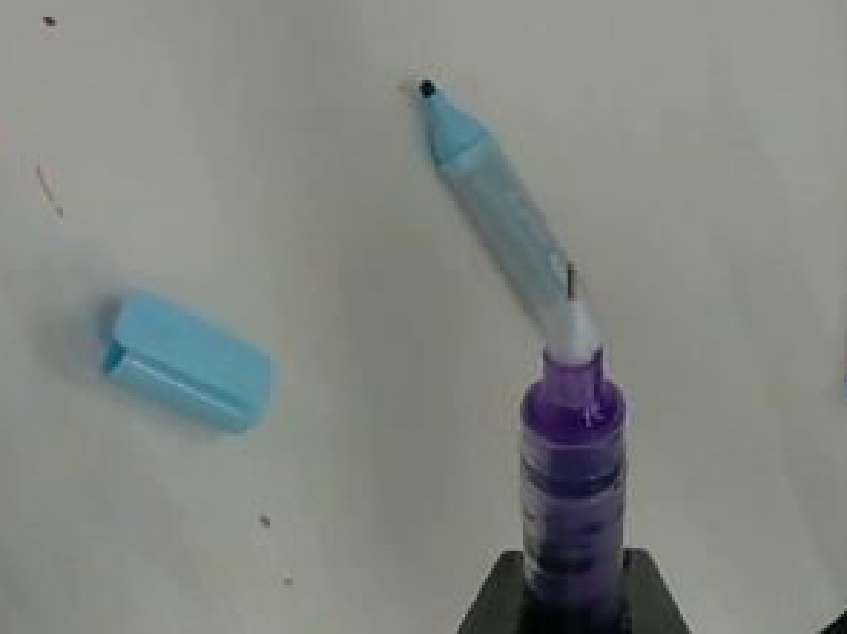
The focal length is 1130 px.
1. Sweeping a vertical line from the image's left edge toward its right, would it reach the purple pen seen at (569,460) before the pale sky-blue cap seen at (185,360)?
no
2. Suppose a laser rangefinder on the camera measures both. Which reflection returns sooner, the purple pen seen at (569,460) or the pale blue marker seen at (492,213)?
the purple pen
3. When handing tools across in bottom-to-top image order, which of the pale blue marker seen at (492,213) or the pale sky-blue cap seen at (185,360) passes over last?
the pale blue marker
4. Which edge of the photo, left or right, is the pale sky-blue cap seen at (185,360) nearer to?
left
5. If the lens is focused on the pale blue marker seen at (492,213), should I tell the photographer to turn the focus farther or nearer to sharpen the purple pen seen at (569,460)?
nearer
